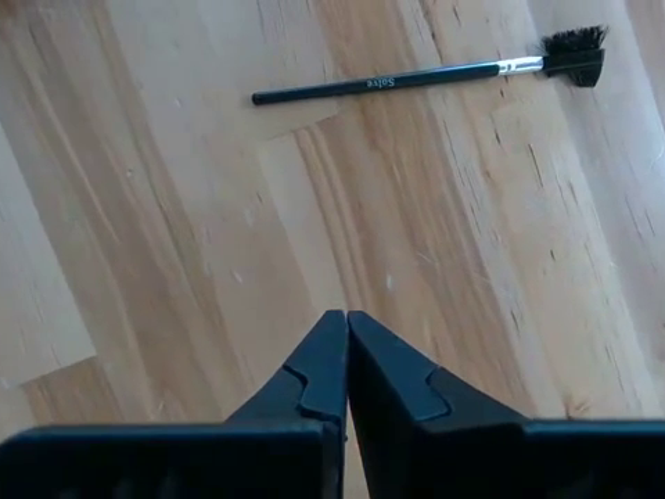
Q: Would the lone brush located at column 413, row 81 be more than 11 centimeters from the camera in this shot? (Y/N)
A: Y
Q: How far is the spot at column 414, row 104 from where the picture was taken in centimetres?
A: Approx. 19.3 centimeters
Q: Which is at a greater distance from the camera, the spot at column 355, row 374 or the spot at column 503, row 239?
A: The spot at column 503, row 239
